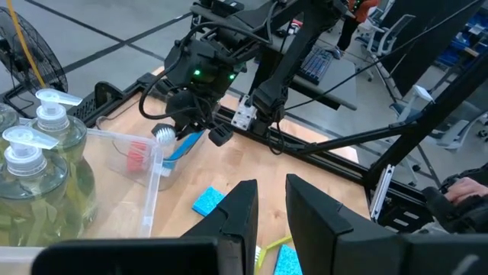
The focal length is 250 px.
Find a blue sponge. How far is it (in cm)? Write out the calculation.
Location: (210, 198)
Edges: (197, 212), (216, 191)
Span in pixels = √((216 - 197)² + (212 - 191)²) = 28 px
True span ≈ 5.9 cm
Distance from the camera = focal length × true span / span in pixels = 250 × 5.9 / 28 = 52.7 cm
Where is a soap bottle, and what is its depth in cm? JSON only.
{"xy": [46, 222], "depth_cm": 27.0}
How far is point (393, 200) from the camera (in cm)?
73.4
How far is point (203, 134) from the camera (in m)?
0.659
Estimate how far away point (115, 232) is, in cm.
41.1
